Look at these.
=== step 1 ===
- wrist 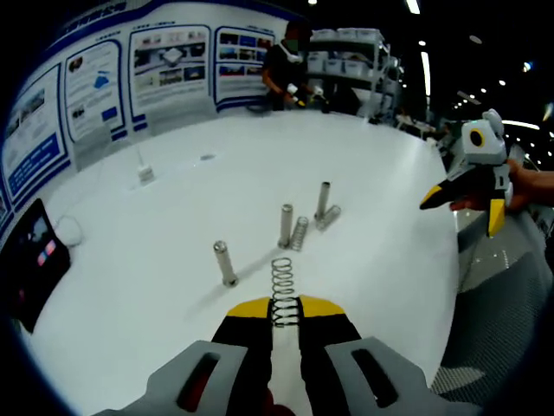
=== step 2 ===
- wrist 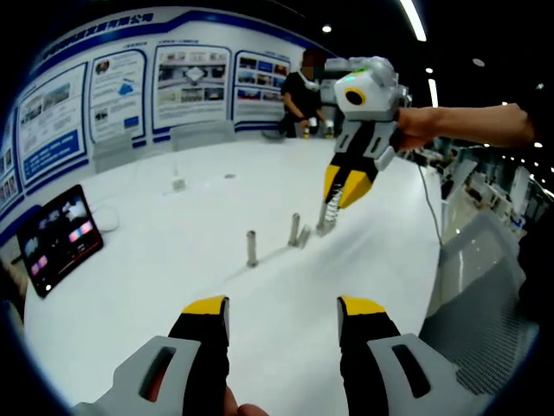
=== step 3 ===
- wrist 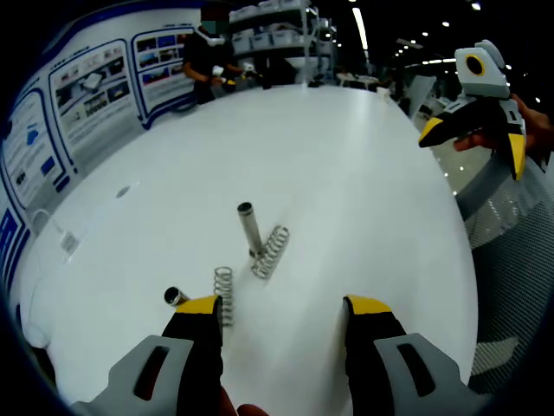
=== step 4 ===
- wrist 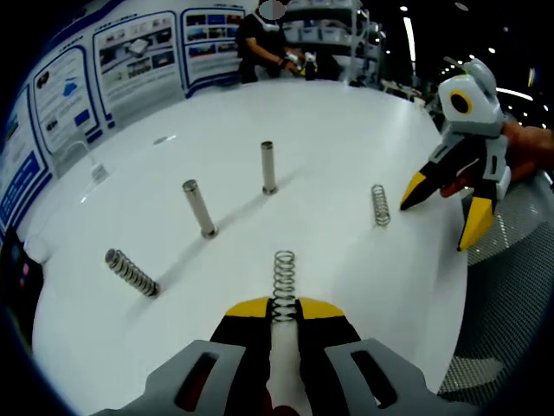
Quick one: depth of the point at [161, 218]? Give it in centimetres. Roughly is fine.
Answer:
About 18 cm
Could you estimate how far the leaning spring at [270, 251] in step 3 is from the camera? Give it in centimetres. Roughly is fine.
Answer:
About 17 cm
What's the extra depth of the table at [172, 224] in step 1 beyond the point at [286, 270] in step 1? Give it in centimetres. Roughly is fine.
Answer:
About 5 cm
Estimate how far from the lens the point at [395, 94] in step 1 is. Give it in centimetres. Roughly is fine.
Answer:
About 221 cm
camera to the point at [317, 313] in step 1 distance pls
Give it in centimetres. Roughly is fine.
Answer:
About 8 cm
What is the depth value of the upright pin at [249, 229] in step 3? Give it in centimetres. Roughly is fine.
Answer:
About 14 cm
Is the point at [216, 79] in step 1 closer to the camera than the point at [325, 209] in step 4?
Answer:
No
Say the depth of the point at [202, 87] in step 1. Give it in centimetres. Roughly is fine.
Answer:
About 162 cm
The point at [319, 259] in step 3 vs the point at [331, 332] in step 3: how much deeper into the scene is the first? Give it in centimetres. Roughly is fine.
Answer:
About 5 cm
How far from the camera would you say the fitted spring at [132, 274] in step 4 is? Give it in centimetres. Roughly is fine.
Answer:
About 9 cm
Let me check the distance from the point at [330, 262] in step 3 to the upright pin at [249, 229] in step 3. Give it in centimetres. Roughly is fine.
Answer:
About 8 cm
